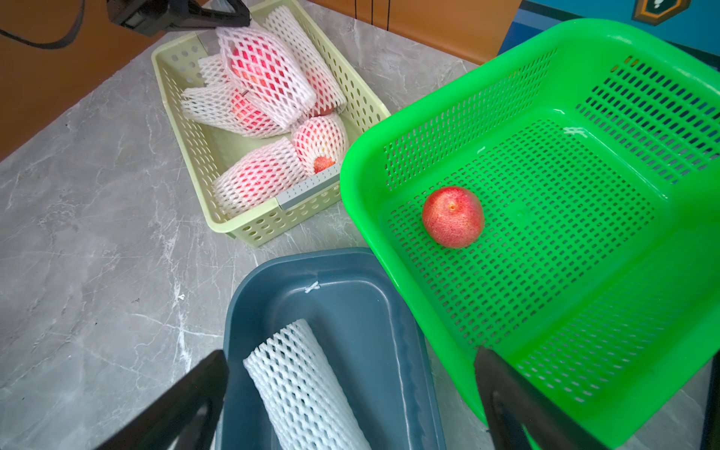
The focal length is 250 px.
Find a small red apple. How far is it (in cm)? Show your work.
Location: (453, 218)
Opposite edges: (424, 224), (482, 210)
Size in pixels = √((482 − 424)² + (224 − 210)²) = 60 px
Actual size ≈ 6.1 cm
Distance from the camera = focal length × actual size / size in pixels = 250 × 6.1 / 60 = 25.4 cm
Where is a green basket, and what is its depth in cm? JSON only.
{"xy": [576, 132], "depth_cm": 34.1}
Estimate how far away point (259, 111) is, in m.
0.334
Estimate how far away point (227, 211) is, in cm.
27.4
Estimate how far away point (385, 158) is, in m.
0.271
